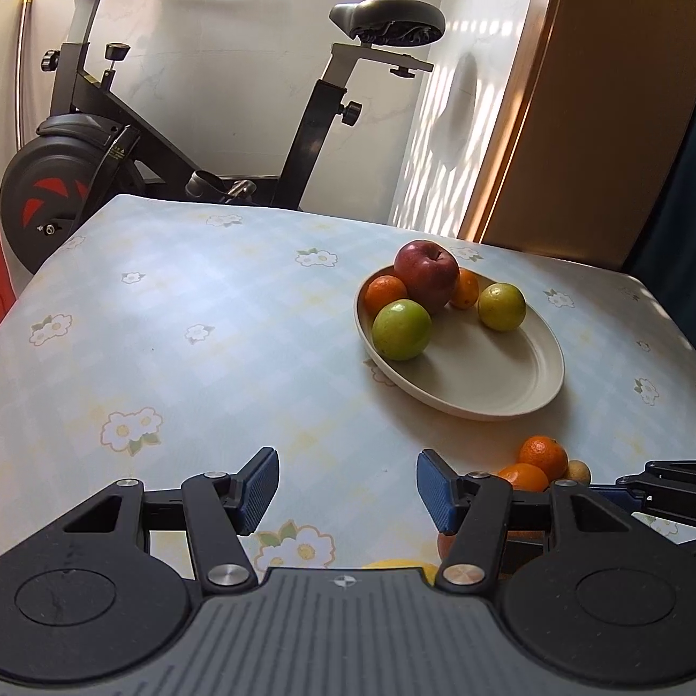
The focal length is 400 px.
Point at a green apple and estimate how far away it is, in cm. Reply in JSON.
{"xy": [402, 325], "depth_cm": 29.4}
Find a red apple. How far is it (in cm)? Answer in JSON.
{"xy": [429, 271], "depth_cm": 33.1}
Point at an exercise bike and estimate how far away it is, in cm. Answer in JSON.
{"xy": [84, 156], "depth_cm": 65.2}
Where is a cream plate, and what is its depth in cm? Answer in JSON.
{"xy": [476, 373], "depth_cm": 32.8}
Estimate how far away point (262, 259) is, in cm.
40.0
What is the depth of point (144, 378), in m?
0.271
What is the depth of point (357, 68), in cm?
82.7
